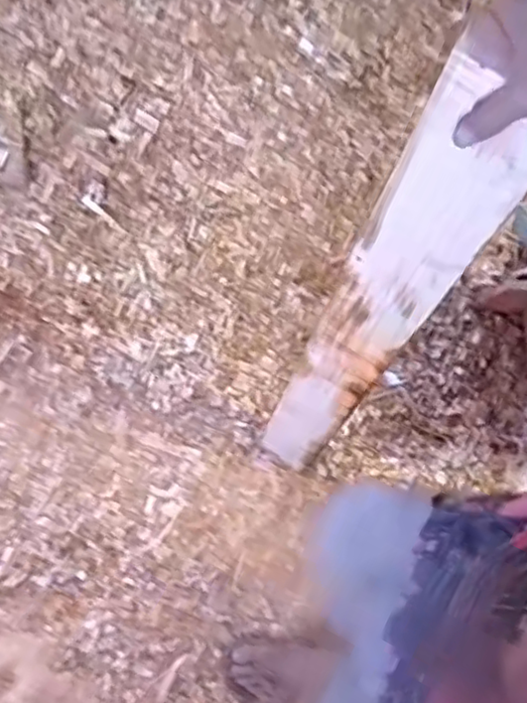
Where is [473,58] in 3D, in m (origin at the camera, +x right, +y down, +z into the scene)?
(0.146, -0.199, 0.473)

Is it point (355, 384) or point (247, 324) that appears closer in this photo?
point (355, 384)

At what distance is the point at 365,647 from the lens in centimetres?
56.5

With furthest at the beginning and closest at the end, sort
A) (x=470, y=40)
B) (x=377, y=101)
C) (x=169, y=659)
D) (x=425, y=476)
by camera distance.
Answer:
(x=377, y=101)
(x=425, y=476)
(x=169, y=659)
(x=470, y=40)

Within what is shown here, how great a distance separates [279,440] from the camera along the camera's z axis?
4.180 feet

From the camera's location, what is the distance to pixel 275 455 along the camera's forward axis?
1.273m

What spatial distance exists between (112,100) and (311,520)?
0.869 metres

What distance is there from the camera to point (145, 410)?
1.256 meters

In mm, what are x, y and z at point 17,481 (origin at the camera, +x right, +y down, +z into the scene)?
(-476, 255, 1227)

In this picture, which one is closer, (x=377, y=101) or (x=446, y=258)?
(x=446, y=258)

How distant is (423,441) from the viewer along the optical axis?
4.280 ft

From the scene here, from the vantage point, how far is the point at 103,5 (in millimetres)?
1172

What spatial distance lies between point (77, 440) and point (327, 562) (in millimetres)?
544

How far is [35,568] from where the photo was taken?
1173 mm

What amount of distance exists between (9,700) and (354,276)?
3.116 feet

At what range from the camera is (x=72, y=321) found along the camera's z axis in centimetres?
125.8

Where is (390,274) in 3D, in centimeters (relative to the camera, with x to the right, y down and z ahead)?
(13.1, -7.5, 68.0)

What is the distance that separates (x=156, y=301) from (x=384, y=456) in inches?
21.53

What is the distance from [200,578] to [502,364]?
0.780m

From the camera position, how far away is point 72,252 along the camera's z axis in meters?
1.257

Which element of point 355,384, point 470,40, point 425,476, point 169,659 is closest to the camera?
point 470,40

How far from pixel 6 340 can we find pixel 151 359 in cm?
28.0

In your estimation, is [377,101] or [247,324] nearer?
[247,324]
